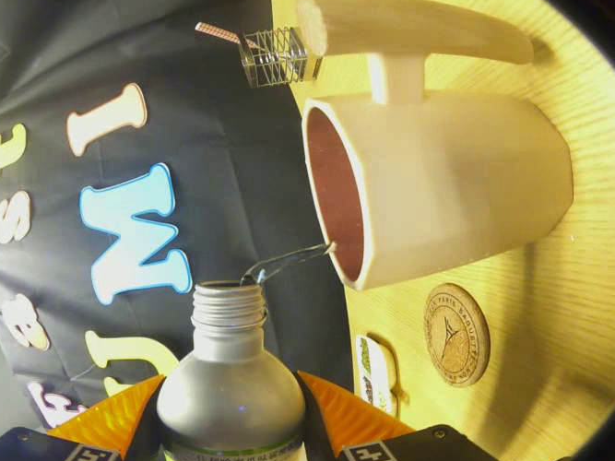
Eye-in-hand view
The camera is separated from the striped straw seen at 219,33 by 30 centimetres.
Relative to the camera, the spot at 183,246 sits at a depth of 63 centimetres.
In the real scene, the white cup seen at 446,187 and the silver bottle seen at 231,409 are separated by 11 centimetres, point to point.
